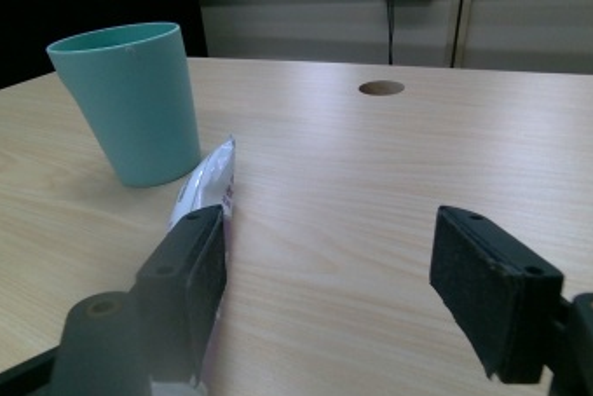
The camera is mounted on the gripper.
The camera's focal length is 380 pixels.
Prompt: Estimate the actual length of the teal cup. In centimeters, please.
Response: 12.3 cm

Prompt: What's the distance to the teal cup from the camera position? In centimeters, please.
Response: 22.5 cm

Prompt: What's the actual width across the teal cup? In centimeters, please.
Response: 7.1 cm

